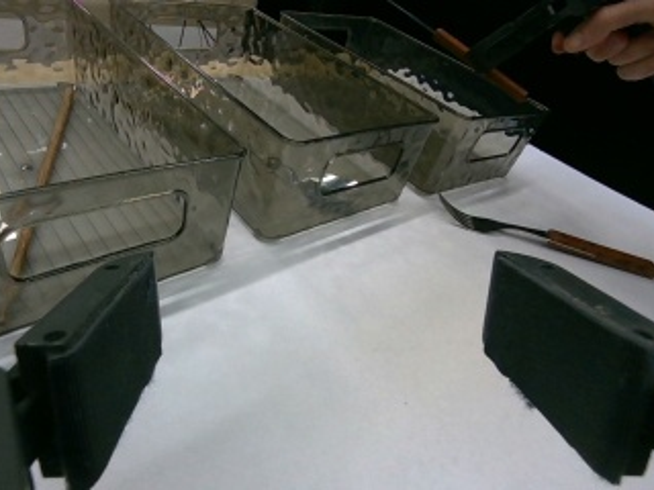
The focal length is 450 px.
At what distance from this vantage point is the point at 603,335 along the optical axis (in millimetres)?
76

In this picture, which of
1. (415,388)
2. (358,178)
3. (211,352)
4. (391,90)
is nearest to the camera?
(211,352)

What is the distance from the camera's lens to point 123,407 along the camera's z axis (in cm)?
7.5

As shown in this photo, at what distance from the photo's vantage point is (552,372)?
86 mm

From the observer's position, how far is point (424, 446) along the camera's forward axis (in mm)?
215

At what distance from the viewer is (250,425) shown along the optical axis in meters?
0.20

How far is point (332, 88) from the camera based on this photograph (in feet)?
1.38

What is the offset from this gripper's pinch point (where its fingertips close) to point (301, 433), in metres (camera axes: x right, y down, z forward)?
(-0.011, 0.078, 0.086)

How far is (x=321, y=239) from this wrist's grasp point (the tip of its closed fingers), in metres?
0.20

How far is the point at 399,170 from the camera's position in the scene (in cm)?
35.0

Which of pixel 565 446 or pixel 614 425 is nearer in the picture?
pixel 614 425

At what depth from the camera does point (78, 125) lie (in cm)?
33.2

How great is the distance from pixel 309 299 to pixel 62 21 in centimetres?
31.2

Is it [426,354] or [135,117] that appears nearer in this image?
[426,354]

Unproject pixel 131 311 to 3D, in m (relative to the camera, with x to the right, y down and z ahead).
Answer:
(-0.036, 0.012, 0.079)

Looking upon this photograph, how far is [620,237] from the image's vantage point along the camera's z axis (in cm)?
45.8

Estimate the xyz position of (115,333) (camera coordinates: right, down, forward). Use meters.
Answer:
(-0.036, 0.015, 0.072)

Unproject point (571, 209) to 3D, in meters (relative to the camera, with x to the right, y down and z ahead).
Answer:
(0.251, -0.037, 0.479)

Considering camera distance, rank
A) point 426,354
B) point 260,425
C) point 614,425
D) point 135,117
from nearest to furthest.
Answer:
1. point 614,425
2. point 260,425
3. point 426,354
4. point 135,117

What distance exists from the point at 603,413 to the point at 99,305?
0.277ft

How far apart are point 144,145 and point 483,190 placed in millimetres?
320

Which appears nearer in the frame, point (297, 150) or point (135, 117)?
point (297, 150)

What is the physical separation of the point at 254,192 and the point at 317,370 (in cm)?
12.0

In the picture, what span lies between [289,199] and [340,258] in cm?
5.7

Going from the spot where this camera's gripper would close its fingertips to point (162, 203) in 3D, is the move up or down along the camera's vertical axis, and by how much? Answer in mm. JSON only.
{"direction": "up", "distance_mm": 36}

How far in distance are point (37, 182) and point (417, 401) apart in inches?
10.30

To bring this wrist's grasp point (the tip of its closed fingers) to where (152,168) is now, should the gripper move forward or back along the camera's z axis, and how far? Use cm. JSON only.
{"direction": "forward", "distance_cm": 7.5}
